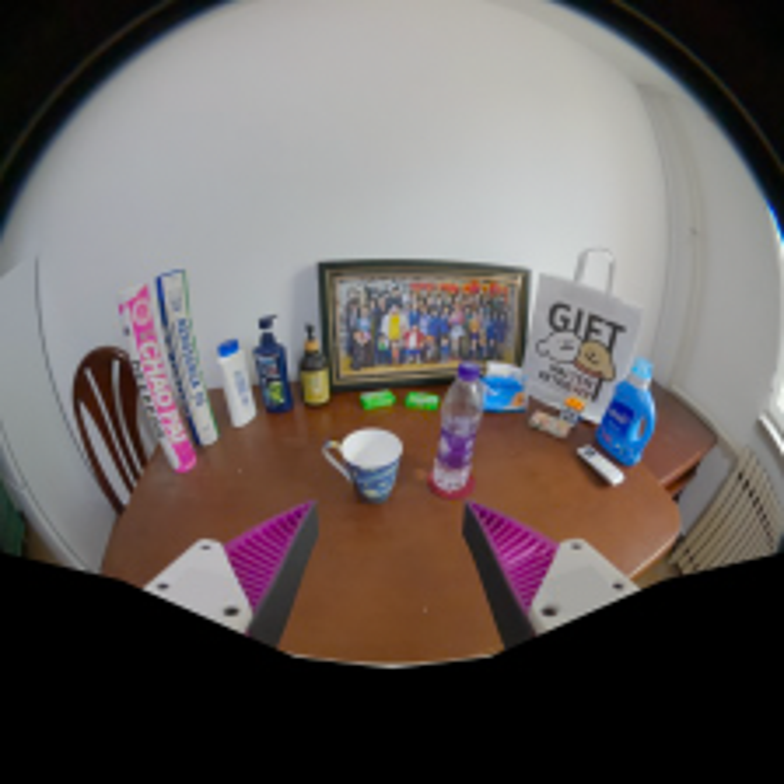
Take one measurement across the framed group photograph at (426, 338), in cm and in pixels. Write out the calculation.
Physical span ≈ 32.1 cm
Opposite edges: (421, 265), (430, 381)
Span in the image = √((430 − 421)² + (381 − 265)²) = 116 px
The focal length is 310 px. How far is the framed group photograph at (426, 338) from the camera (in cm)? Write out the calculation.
Depth = focal length × physical span ÷ span in the image = 310 × 32.1 ÷ 116 = 85.8 cm
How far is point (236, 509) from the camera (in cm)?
45.9
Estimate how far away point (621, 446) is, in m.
0.56
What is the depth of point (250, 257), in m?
0.69
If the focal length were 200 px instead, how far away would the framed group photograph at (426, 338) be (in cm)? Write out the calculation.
Depth = focal length × physical span ÷ span in the image = 200 × 32.1 ÷ 116 = 55.3 cm
